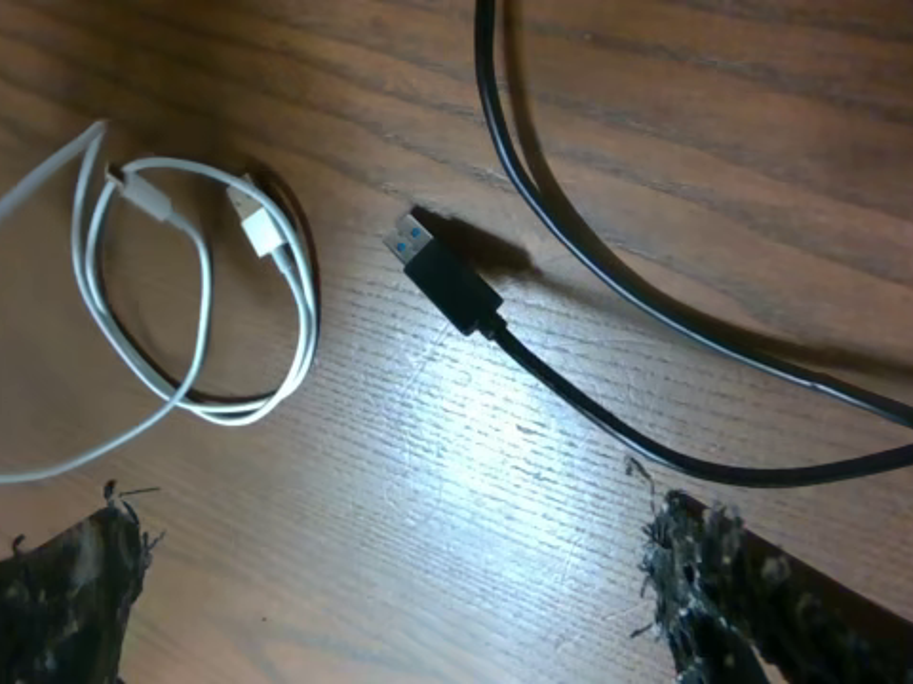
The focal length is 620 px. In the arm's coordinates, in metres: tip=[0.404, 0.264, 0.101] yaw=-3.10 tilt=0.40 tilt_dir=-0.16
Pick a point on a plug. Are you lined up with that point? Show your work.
Plug: at (444, 276)
Going straight down, the gripper lands at: (503, 358)
Gap right in the image ≈ -0.019 m
Gap up in the image ≈ 0.022 m
Image right, in the arm's axes = (cos(yaw), sin(yaw)) = (cos(-3.10), sin(-3.10)) = (-0.999, -0.042)
Image up, in the arm's axes = (-sin(yaw), cos(yaw)) = (0.042, -0.999)
Move = gap right × image right + gap up × image up = -0.019 × (-0.999, -0.042) + 0.022 × (0.042, -0.999) = (0.020, -0.021) m
New position = tip + move = (0.404, 0.264) + (0.020, -0.021) = (0.424, 0.243) m
Distance to move = √(0.020² + (-0.021)²) = 0.029 m
Lined up (within 0.02 m)? 0.029 ≥ 0.02, so no
